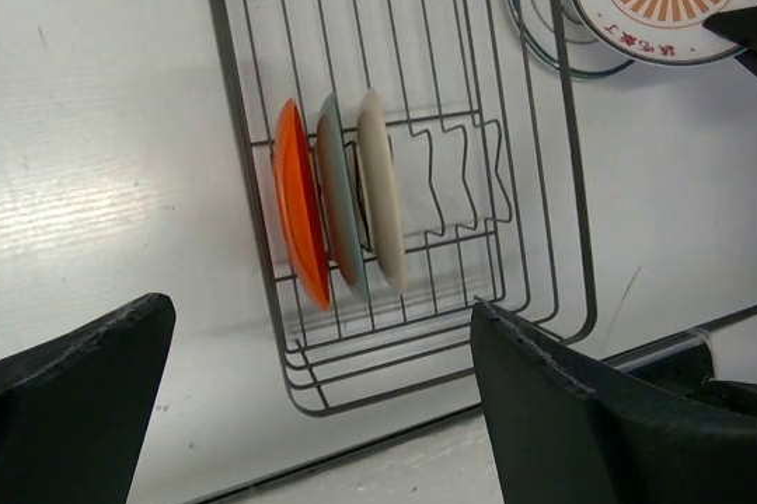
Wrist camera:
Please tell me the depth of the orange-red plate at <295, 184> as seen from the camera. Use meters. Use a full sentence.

Looking through the camera, the orange-red plate at <295, 184> is about 0.325 m away.

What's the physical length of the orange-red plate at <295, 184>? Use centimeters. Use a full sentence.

Based on the photo, the length of the orange-red plate at <295, 184> is estimated at 12.6 cm.

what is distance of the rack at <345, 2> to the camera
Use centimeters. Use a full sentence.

From the lens, the rack at <345, 2> is about 46.0 cm away.

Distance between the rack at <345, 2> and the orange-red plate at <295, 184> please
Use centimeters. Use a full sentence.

The actual distance between the rack at <345, 2> and the orange-red plate at <295, 184> is close to 21.8 cm.

